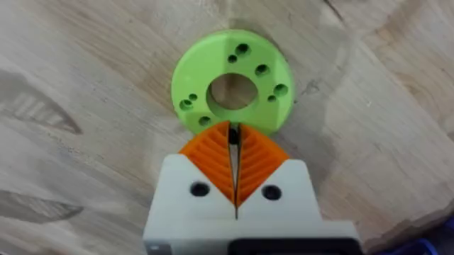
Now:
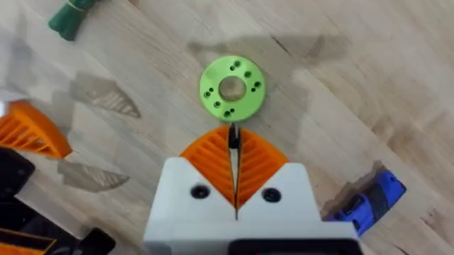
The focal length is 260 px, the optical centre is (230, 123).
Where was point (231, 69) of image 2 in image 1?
[231, 60]
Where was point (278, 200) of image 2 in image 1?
on the gripper
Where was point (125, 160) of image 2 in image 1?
[72, 188]
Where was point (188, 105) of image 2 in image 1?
[157, 114]
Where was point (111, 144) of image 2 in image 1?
[44, 168]
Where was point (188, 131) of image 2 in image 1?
[161, 152]
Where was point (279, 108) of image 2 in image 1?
[313, 121]
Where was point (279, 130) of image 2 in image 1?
[311, 153]
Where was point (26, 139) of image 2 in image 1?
out of view
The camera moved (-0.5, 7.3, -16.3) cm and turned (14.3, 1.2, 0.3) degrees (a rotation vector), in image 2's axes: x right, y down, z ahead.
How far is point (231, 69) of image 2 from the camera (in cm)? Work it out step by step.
In image 1: (231, 60)
Lens distortion: small
Without the rotation = (231, 60) rotated by (-14.3, -1.2, -0.3) degrees = (225, 126)
Shift in y = 126 - 69 = 57 px
Pixels from centre = 126 - 123 = 3 px
Depth = (focal length × move down - pixels from centre × move ahead) / shift = (260 × 7.3 - 3 × (-16.3)) / 57 = (1898 - (-48.9)) / 57 = 1946.9 / 57 = 34.2 cm
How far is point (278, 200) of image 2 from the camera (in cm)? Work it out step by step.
In image 1: it moves with the camera, so can't triangulate
Depth ≈ 12.9 cm
